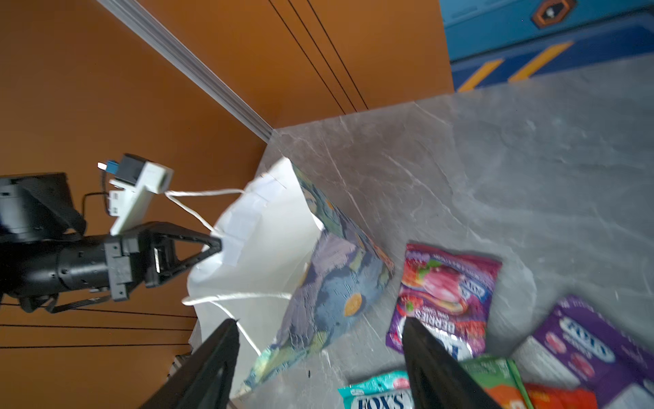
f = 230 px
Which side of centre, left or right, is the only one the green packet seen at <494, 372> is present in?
Right
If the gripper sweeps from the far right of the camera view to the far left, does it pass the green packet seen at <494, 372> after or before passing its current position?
Before
